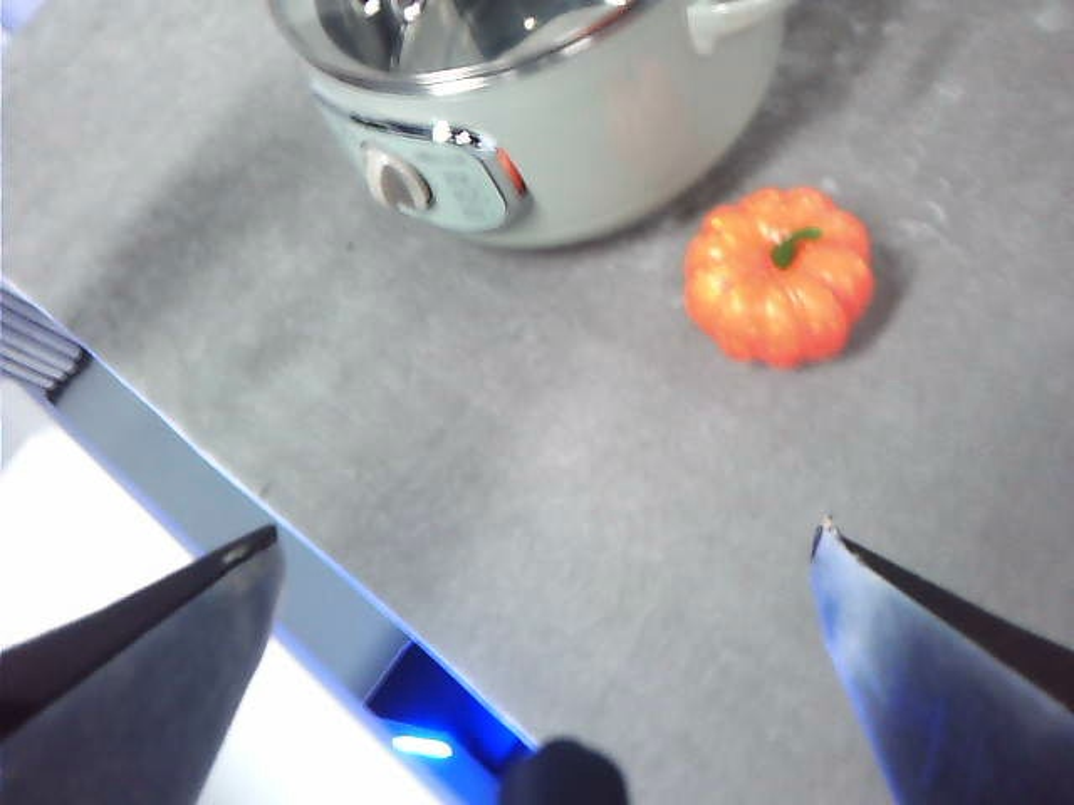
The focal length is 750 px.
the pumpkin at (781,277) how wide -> about 8.0cm
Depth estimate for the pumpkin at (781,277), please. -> about 32.8cm
